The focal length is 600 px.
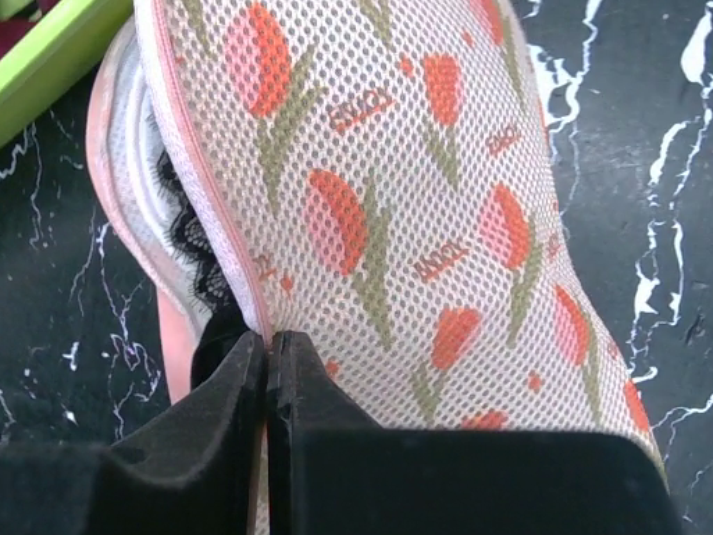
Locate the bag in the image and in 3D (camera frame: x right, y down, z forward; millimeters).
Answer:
[381,141], at (6, -32, 153)

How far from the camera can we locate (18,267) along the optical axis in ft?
1.005

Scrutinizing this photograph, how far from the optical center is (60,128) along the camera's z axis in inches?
11.52

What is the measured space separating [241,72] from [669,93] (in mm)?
194

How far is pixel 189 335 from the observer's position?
26.5 centimetres

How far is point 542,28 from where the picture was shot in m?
0.258

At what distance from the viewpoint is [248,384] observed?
10.4 centimetres

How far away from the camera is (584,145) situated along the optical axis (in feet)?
0.859

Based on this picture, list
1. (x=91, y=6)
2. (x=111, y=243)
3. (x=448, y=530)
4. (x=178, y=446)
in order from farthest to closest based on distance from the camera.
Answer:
1. (x=111, y=243)
2. (x=91, y=6)
3. (x=178, y=446)
4. (x=448, y=530)

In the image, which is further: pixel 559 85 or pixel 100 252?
pixel 100 252

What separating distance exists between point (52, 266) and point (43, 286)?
13 millimetres

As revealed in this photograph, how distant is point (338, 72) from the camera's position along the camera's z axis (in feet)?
0.482

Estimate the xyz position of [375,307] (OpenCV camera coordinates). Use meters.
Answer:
(0.005, 0.010, 0.157)

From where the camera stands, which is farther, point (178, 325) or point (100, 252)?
point (100, 252)

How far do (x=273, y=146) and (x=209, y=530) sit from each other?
0.332 ft

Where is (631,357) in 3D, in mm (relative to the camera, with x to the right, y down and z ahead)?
(118, 39, 270)

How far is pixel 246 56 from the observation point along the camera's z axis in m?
0.138

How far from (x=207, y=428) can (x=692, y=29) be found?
25.7cm
